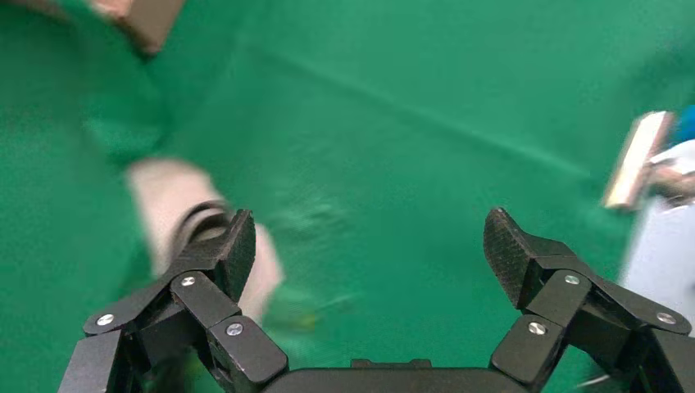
1. How far is the point at (307,206) from where the picture was taken?
The depth is 28.6 centimetres.
2. I'd like the distance from the camera to the point at (526,259).
It's roughly 12.1 centimetres from the lens.
3. Tell me the distance from the viewpoint to the point at (537,194).
Depth: 27.5 centimetres.
4. What's the z-distance of the point at (481,239) from the camera?
That's 27.5 centimetres.
